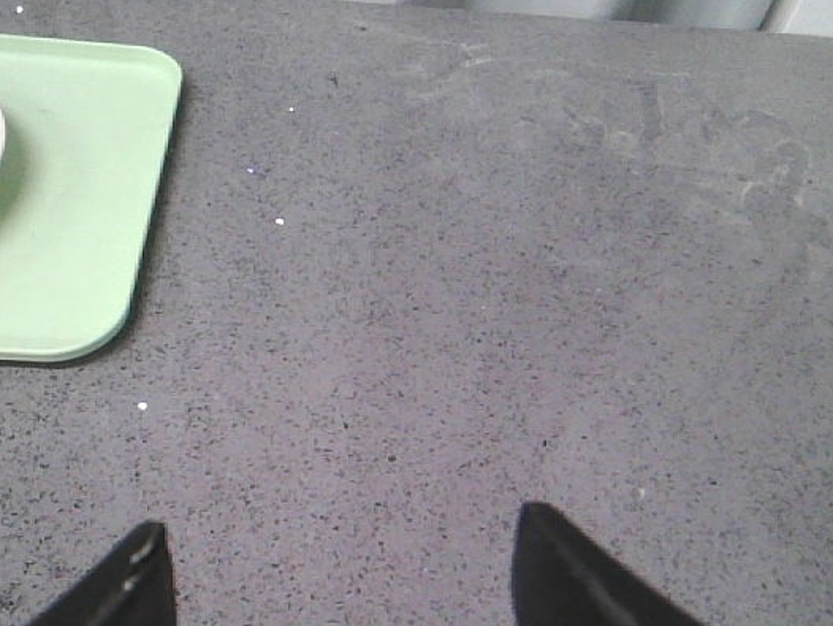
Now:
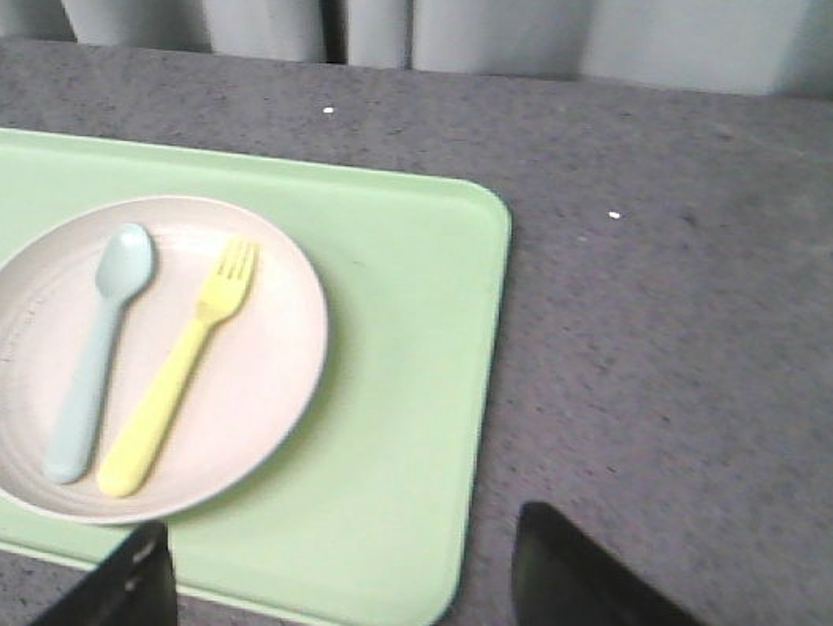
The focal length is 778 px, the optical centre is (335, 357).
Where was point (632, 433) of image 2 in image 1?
[284, 214]
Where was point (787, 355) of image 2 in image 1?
[403, 160]
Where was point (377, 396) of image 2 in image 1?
[62, 201]
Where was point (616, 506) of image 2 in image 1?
[270, 260]
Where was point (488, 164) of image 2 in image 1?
[168, 44]
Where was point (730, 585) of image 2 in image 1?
[357, 301]
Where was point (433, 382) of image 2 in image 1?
[114, 188]
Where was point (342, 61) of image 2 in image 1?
out of view
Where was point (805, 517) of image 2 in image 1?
[413, 255]
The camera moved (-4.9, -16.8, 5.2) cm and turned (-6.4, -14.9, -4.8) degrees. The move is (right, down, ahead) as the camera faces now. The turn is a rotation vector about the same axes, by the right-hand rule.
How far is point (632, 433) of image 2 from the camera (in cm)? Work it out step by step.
Same point in image 1: (284, 214)
Lens distortion: small
Corrected for the turn = (284, 214) rotated by (6.4, 14.9, 4.8) degrees = (506, 123)
Disparity in y = 123 - 433 = -310 px
Pixels from centre = 123 - 357 = -234 px
Depth = (focal length * move down - pixels from centre * move ahead) / disparity = (778 * (-16.8) - (-234) * 5.2) / (-310) = (-13070.4 - (-1216.8)) / (-310) = -11853.6 / (-310) = 38.2 cm
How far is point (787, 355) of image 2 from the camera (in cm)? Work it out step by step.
Same point in image 1: (403, 160)
Lens distortion: small
Corrected for the turn = (403, 160) rotated by (6.4, 14.9, 4.8) degrees = (646, 64)
Disparity in y = 64 - 355 = -291 px
Pixels from centre = 64 - 357 = -293 px
Depth = (focal length * move down - pixels from centre * move ahead) / disparity = (778 * (-16.8) - (-293) * 5.2) / (-291) = (-13070.4 - (-1523.6)) / (-291) = -11546.8 / (-291) = 39.7 cm
